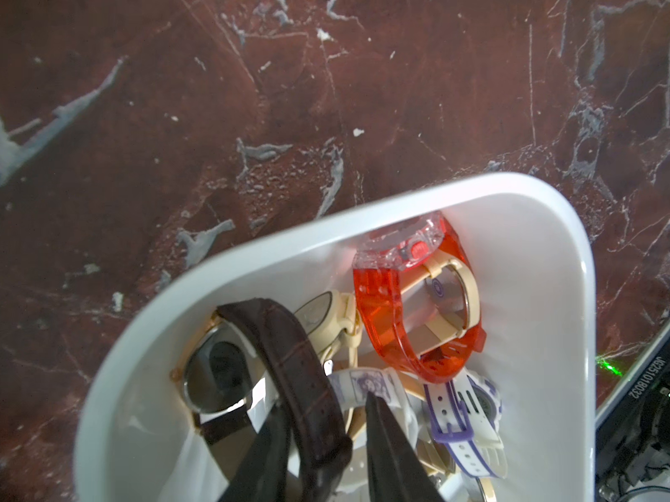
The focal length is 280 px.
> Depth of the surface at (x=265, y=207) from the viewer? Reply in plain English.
Somewhere near 12.4 cm.
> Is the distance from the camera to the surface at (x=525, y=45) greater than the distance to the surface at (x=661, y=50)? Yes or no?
no
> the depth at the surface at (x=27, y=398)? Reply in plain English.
Estimated at 10.6 cm.
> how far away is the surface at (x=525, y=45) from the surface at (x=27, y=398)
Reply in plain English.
~28.2 cm
